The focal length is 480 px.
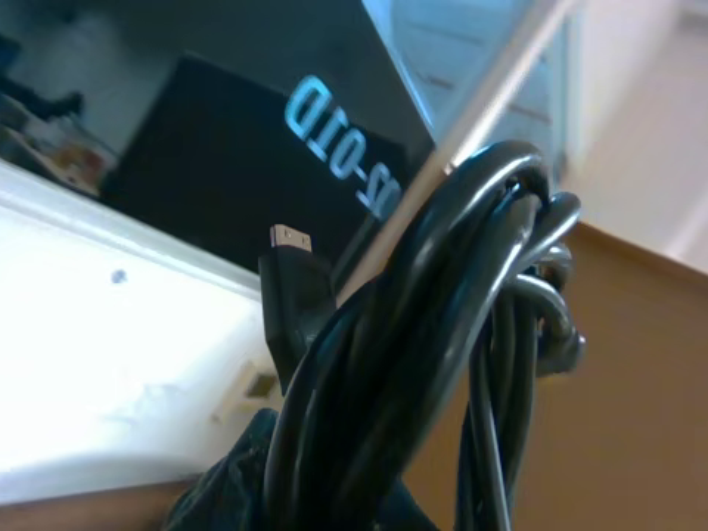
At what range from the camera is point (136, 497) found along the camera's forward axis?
732mm

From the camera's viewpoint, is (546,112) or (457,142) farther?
(546,112)

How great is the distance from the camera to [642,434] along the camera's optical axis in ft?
2.54

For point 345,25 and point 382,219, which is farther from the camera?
point 382,219

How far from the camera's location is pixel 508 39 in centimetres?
107.9

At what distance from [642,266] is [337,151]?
544mm

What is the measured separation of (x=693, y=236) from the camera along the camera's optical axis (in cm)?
192.2

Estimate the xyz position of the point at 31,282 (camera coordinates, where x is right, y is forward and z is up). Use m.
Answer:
(-0.333, 0.468, -0.017)

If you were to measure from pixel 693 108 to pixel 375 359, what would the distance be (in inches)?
96.04

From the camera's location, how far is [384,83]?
0.83 metres

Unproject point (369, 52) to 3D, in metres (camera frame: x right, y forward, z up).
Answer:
(0.023, 0.768, 0.341)

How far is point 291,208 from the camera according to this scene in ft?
2.65

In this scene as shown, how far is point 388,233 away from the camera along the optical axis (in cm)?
107.4

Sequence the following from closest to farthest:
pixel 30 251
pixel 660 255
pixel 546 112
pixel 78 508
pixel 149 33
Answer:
1. pixel 30 251
2. pixel 149 33
3. pixel 78 508
4. pixel 660 255
5. pixel 546 112

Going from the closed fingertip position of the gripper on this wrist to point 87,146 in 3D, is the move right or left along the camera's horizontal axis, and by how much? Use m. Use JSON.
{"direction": "left", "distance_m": 0.280}

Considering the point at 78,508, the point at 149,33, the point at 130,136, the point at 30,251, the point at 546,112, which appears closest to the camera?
the point at 30,251

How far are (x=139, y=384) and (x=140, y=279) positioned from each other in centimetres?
17.7

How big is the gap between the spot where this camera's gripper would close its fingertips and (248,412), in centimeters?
87.1

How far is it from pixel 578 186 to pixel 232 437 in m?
1.79

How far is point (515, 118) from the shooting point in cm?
150.1

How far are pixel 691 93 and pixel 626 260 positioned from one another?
5.350 feet

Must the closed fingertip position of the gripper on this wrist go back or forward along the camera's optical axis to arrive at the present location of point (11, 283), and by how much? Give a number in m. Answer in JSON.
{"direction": "forward", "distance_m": 0.356}

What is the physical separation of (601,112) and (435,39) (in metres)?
1.31

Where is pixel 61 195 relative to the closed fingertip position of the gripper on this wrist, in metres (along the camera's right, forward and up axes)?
(-0.300, 0.385, 0.108)

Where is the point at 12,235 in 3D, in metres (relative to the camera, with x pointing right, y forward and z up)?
(-0.327, 0.432, 0.029)

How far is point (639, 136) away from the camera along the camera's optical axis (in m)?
2.05

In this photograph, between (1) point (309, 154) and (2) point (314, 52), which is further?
(1) point (309, 154)
